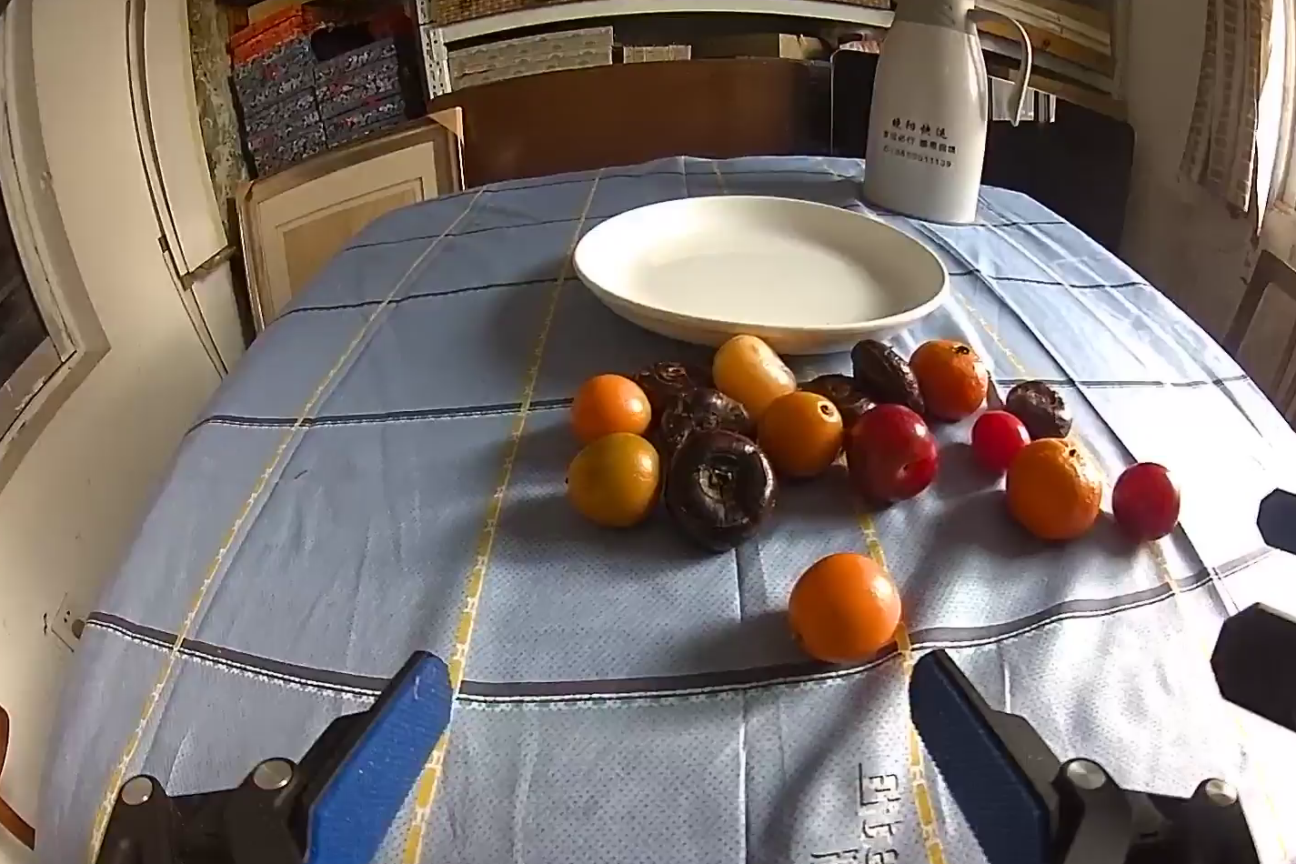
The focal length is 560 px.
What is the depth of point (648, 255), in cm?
40.7
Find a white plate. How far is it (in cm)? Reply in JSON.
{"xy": [815, 278], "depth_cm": 38.5}
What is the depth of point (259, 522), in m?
0.236
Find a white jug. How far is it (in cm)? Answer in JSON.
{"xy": [931, 89], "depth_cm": 42.7}
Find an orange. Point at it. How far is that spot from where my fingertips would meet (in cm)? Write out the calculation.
Where the fingertips would meet: pixel (678, 647), depth ≈ 13.1 cm
Orange: pixel (846, 607), depth ≈ 16.5 cm
Forward = object depth - fingertip depth = 16.5 - 13.1 = 3.4 cm
Right of the fingertips ≈ 5.2 cm
Down from the fingertips ≈ -0.2 cm
Total distance = √(forward² + right² + down²) = √(3.4² + 5.2² + (-0.2)²) = 6.2 cm
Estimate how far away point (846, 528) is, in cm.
22.5
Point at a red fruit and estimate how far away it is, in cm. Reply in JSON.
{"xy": [891, 442], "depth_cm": 21.6}
